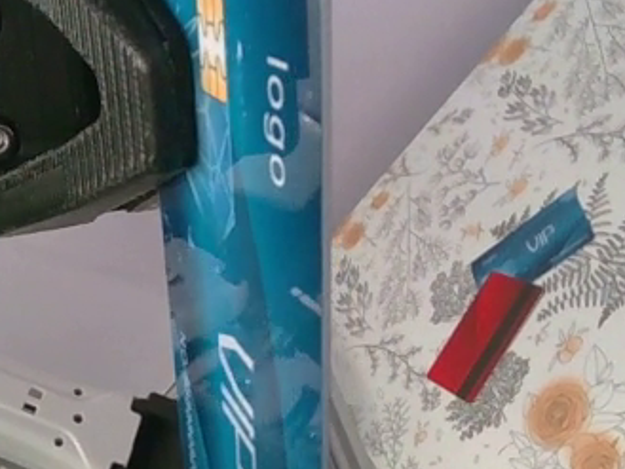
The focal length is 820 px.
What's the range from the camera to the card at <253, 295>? Looking through the camera, the card at <253, 295> is about 3.4 inches away.
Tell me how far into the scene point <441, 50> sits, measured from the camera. Point <441, 50> lies at roughly 30.0 inches from the camera.
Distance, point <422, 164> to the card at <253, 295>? distance from point <422, 164> to the card at <253, 295> is roughly 25.5 inches
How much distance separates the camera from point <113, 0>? Measured from the camera, point <113, 0> is 3.9 inches away.
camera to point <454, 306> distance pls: The distance between the lens and point <454, 306> is 23.0 inches.
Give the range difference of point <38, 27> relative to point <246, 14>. Point <38, 27> is farther from the camera than point <246, 14> by 2.4 inches.
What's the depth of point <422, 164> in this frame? The distance between the lens and point <422, 164> is 28.5 inches.
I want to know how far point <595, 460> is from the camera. The scene depth at point <595, 460> is 16.8 inches.
